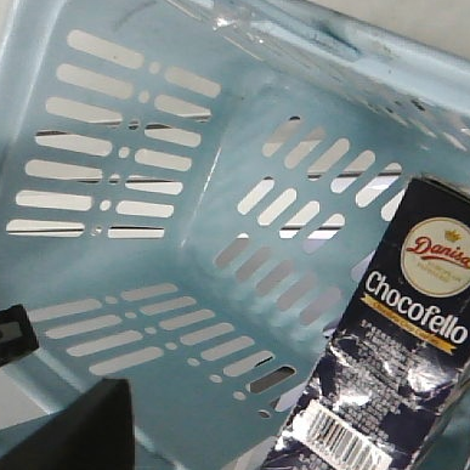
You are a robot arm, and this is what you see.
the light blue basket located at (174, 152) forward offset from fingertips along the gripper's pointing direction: 27.7 cm
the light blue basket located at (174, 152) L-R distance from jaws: 7.5 cm left
